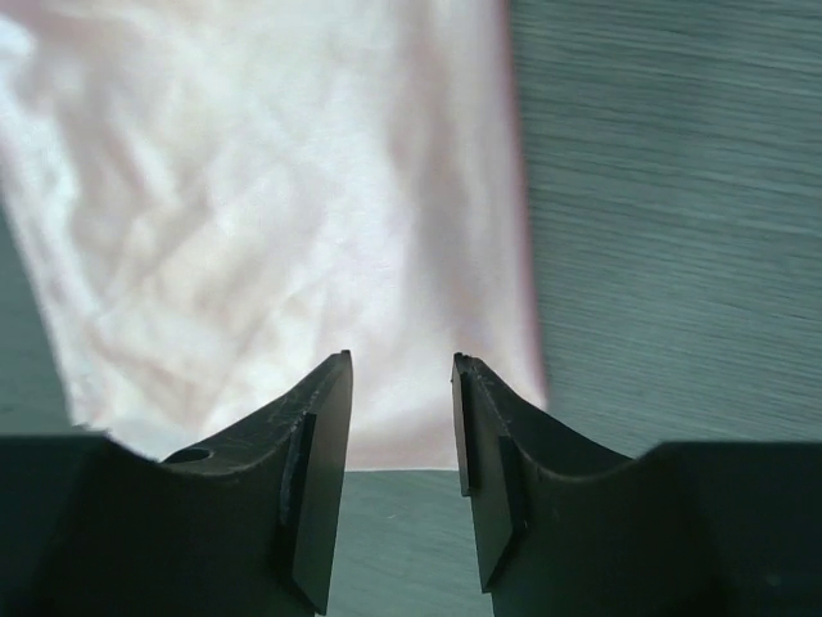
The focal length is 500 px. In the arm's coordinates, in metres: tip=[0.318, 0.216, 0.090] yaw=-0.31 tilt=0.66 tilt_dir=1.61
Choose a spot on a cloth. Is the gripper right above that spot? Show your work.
Cloth: at (254, 189)
Where the gripper would land: (449, 306)
Offset right in the picture ~ -0.087 m
Offset up in the picture ~ 0.049 m
Picture right, in the arm's axes = (cos(yaw), sin(yaw)) = (cos(-0.31), sin(-0.31)) = (0.952, -0.305)
Picture up, in the arm's axes = (-sin(yaw), cos(yaw)) = (0.305, 0.952)
Move = offset right * picture right + offset up * picture up = -0.087 * (0.952, -0.305) + 0.049 * (0.305, 0.952) = (-0.068, 0.073) m
New position = tip + move = (0.318, 0.216) + (-0.068, 0.073) = (0.250, 0.289) m
Length of the move = sqrt((-0.068)**2 + 0.073**2) = 0.100 m
Lined up (within 0.02 m)? 0.100 >= 0.02, so no
